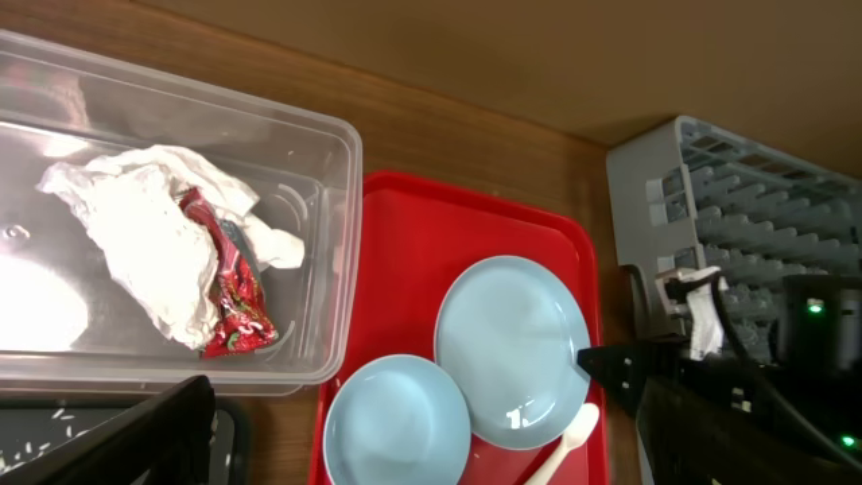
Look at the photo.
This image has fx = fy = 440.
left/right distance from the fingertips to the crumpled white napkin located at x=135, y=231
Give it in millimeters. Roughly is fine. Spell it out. left: one hundred ninety-eight millimetres
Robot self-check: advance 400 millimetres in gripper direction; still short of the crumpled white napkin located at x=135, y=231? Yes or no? no
